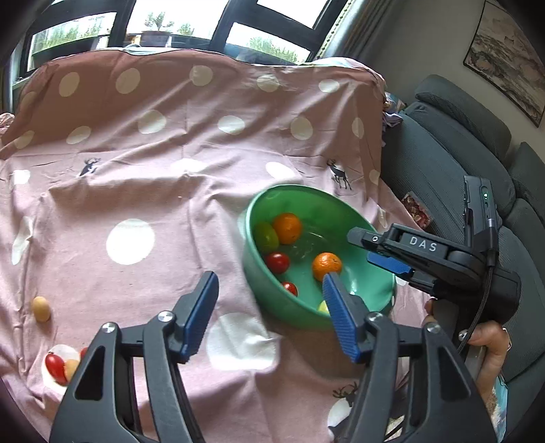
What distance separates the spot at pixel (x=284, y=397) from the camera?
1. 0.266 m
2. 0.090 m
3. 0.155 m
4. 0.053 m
3
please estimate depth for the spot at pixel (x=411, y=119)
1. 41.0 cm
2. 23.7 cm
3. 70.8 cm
3
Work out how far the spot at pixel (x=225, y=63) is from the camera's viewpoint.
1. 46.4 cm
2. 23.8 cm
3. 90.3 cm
1
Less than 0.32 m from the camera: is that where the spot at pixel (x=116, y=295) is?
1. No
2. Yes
2
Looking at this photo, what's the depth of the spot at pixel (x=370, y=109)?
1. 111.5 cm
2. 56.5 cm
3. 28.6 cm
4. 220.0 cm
2
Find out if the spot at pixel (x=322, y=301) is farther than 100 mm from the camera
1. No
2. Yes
2
